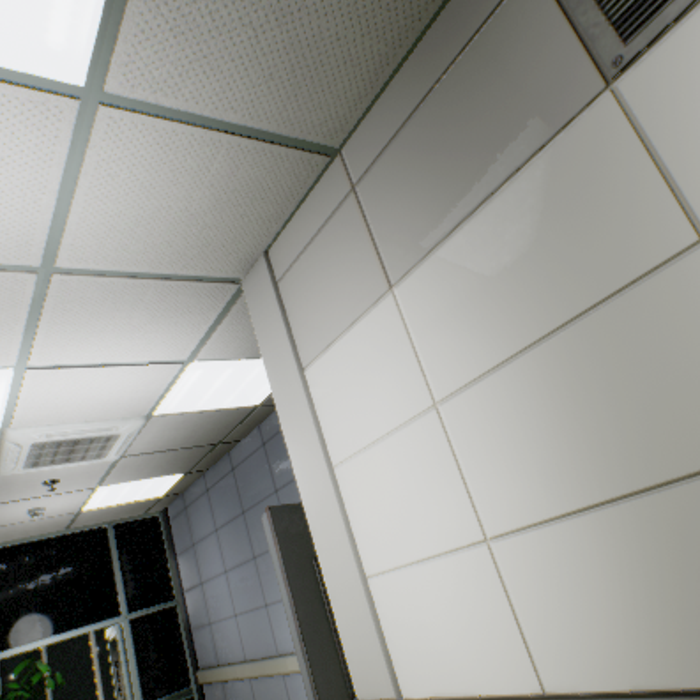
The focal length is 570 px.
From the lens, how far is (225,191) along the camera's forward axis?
247cm

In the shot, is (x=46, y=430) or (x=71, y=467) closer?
(x=46, y=430)

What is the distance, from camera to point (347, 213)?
245cm

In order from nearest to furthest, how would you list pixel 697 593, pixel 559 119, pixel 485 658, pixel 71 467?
pixel 697 593 < pixel 559 119 < pixel 485 658 < pixel 71 467

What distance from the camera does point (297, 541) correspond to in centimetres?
284

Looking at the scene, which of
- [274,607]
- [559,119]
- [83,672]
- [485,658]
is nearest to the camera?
[559,119]

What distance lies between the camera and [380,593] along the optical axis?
2.33 meters

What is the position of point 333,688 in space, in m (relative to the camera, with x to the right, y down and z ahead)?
(-0.08, 1.57, 2.57)

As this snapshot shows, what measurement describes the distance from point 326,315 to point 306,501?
0.90 metres

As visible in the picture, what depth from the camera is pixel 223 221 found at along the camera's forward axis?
2650 millimetres

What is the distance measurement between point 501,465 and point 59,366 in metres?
2.78

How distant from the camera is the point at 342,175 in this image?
2.48 m

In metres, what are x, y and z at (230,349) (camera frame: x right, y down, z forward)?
(-0.82, 0.00, 3.92)

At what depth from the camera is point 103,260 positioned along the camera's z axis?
8.66 ft

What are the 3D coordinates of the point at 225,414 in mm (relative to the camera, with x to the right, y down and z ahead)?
(-1132, 596, 5138)

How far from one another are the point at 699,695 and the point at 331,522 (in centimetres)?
154

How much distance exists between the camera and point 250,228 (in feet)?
9.05

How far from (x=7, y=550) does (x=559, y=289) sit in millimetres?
7634

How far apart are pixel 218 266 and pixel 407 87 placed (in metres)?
1.33

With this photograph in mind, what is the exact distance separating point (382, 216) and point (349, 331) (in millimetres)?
508

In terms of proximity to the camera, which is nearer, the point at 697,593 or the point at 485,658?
the point at 697,593

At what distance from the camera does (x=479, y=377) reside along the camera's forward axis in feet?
6.22
